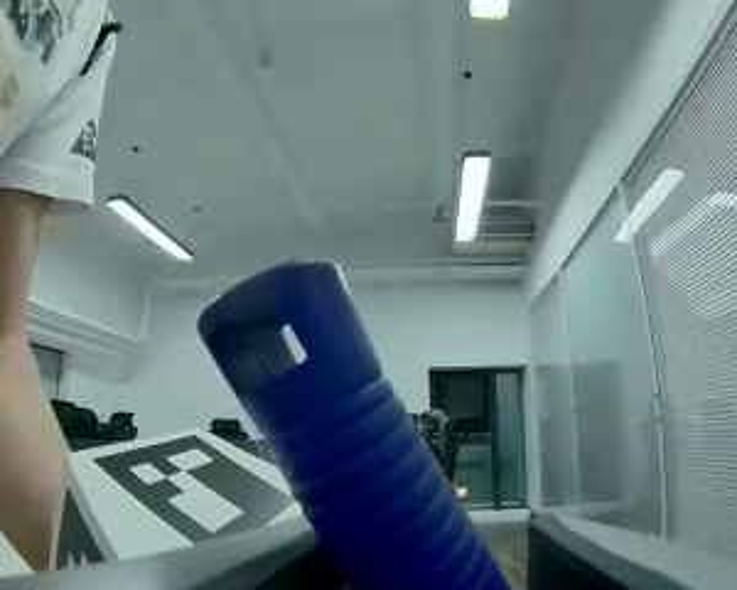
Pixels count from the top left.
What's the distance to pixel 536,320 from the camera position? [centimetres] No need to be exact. 376 cm.
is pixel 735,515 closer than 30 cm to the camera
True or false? False.
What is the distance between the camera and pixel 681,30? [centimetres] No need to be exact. 112 cm.
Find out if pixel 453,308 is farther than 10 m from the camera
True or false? False.
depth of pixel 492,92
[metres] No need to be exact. 2.75 m.
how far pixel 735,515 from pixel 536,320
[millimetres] 3128 mm.
